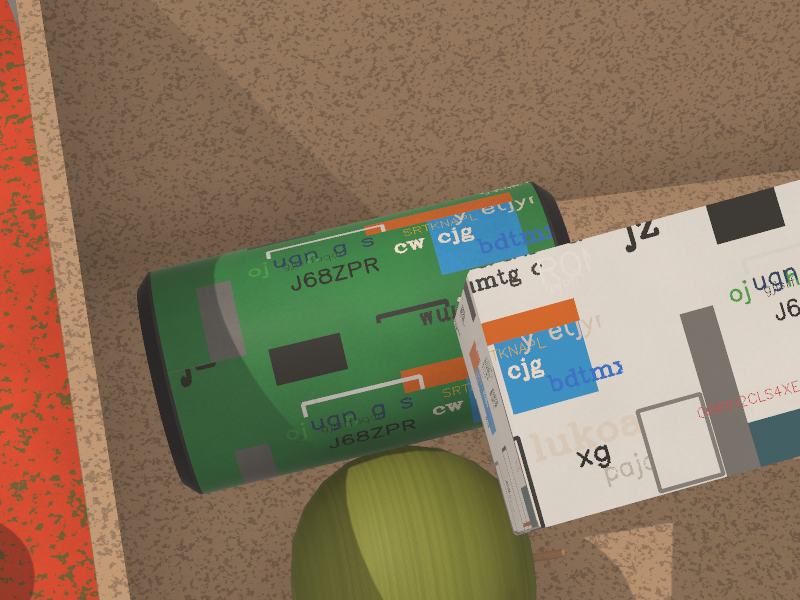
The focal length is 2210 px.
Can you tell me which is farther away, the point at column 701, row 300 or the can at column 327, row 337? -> The can at column 327, row 337.
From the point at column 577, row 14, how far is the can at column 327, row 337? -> 18.5 centimeters.
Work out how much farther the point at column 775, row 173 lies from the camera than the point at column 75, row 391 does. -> 29.6 centimeters.
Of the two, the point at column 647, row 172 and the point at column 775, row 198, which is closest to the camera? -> The point at column 775, row 198.
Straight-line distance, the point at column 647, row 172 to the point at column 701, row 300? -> 29.4 centimeters.
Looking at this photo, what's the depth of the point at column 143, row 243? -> 77.5 centimeters.
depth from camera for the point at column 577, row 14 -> 73.8 centimeters.
